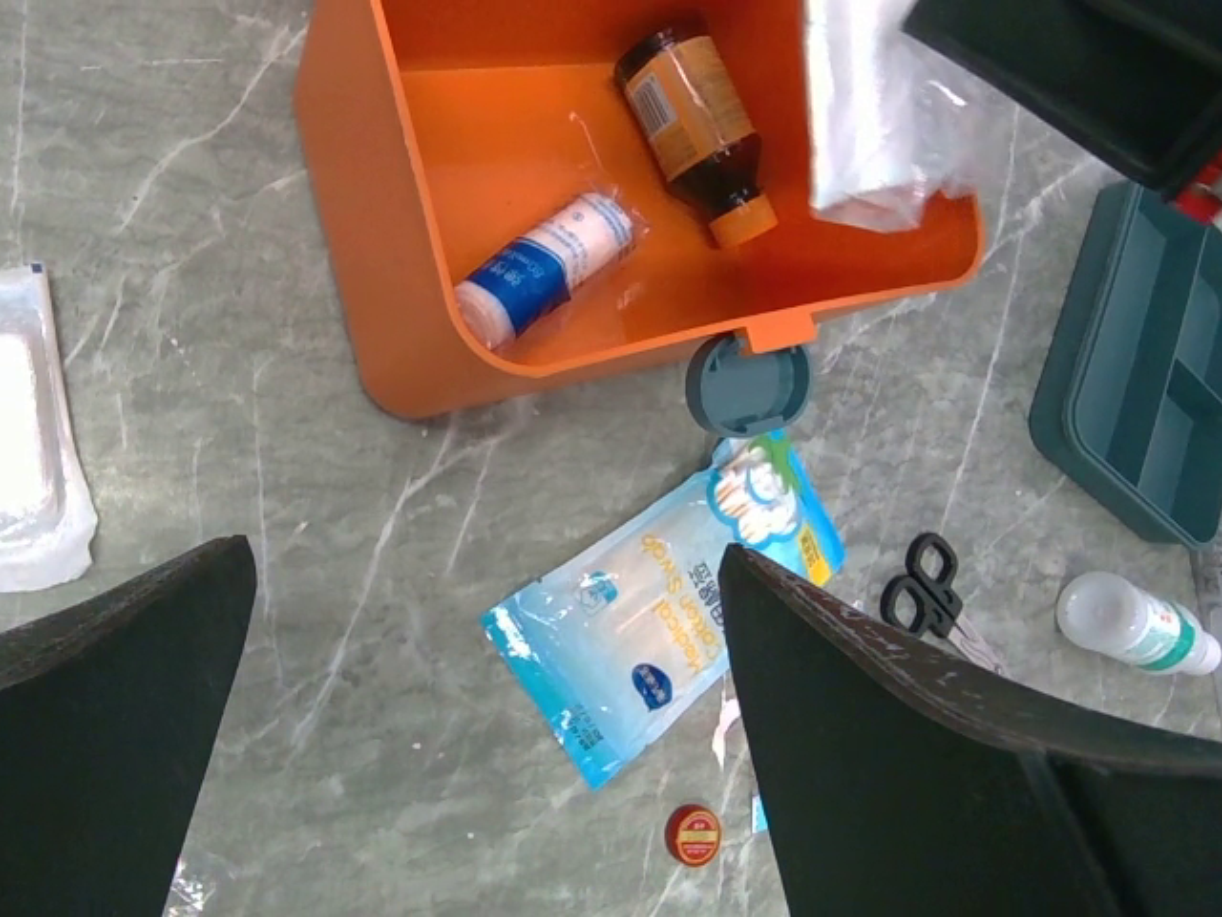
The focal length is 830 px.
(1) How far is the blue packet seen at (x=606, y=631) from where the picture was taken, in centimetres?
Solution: About 35.6 centimetres from the camera.
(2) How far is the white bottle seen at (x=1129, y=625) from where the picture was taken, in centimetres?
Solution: About 45.3 centimetres from the camera.
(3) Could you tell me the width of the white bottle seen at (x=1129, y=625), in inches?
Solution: Looks like 1.5 inches.
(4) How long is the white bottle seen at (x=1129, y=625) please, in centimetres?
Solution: I'd put the white bottle seen at (x=1129, y=625) at 10.2 centimetres.
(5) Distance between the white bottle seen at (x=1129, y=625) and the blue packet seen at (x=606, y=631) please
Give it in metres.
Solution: About 0.317 metres, straight-line.
